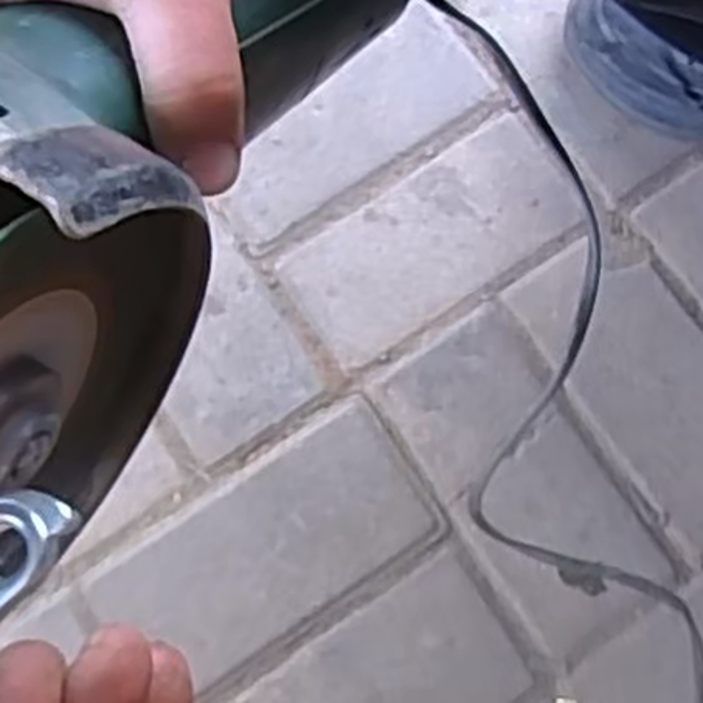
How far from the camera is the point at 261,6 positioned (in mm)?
289

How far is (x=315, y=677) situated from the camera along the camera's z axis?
63.2 cm

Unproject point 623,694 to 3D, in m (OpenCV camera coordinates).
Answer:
(0.150, 0.186, 0.623)

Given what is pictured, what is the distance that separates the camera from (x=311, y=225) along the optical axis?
0.687 metres

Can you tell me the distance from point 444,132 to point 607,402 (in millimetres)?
199

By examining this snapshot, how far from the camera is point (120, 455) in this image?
0.260 meters

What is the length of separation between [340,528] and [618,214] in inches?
10.11

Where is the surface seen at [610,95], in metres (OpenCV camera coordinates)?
(0.166, -0.164, 0.683)

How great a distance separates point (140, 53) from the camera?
9.51 inches

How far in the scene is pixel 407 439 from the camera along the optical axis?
652 mm

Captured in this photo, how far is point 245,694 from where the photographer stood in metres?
0.630

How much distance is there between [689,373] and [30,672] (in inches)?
20.77

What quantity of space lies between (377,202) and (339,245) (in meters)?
0.037

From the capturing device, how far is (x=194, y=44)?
23.7cm

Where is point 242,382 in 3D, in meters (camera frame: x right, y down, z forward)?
(-0.066, 0.017, 0.669)

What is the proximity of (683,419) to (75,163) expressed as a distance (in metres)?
0.537

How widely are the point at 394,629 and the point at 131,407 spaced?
0.412m

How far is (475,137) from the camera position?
2.270 ft
